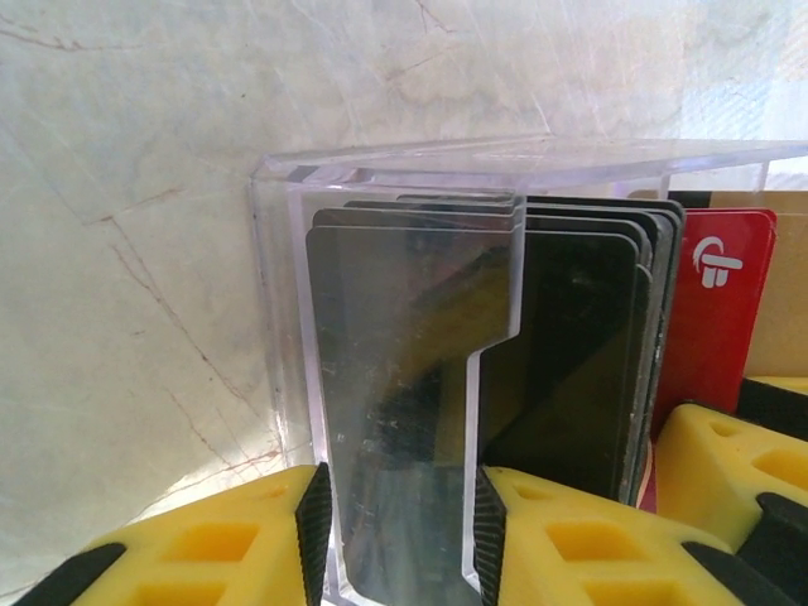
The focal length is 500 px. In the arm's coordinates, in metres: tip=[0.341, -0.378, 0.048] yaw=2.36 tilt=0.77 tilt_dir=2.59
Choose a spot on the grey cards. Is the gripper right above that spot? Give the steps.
Grey cards: pixel (392, 354)
Spot straight below the gripper: (388, 483)
Error right in the picture ≈ 0.001 m
Error up in the picture ≈ 0.028 m
Picture right, in the arm's axes = (cos(yaw), sin(yaw)) = (cos(2.36), sin(2.36)) = (-0.710, 0.704)
Picture up, in the arm's axes = (-sin(yaw), cos(yaw)) = (-0.704, -0.710)
Move = error right · picture right + error up · picture up = 0.001 · (-0.710, 0.704) + 0.028 · (-0.704, -0.710) = (-0.020, -0.019) m
New position = tip + move = (0.341, -0.378) + (-0.020, -0.019) = (0.321, -0.397) m
Length of the move = √((-0.020)² + (-0.019)²) = 0.028 m
Lined up (within 0.02 m)? 0.028 ≥ 0.02, so no
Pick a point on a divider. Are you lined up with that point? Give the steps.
Divider: pixel (499, 316)
Spot straight below the gripper: (388, 483)
Error right in the picture ≈ 0.007 m
Error up in the picture ≈ 0.037 m
Picture right, in the arm's axes = (cos(yaw), sin(yaw)) = (cos(2.36), sin(2.36)) = (-0.710, 0.704)
Picture up, in the arm's axes = (-sin(yaw), cos(yaw)) = (-0.704, -0.710)
Move = error right · picture right + error up · picture up = 0.007 · (-0.710, 0.704) + 0.037 · (-0.704, -0.710) = (-0.031, -0.021) m
New position = tip + move = (0.341, -0.378) + (-0.031, -0.021) = (0.310, -0.399) m
Length of the move = √((-0.031)² + (-0.021)²) = 0.037 m
Lined up (within 0.02 m)? 0.037 ≥ 0.02, so no
